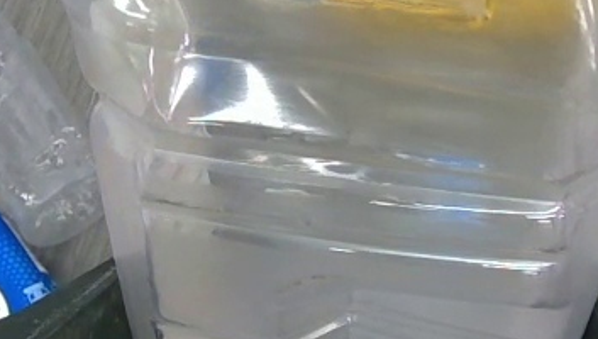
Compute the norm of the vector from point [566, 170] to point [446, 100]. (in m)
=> 0.017 m
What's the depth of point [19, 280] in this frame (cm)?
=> 32.2 cm
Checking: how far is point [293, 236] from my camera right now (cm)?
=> 9.8 cm
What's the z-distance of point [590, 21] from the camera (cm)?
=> 8.2 cm
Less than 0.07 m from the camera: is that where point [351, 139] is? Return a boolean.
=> false
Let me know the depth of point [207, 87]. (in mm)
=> 91 mm
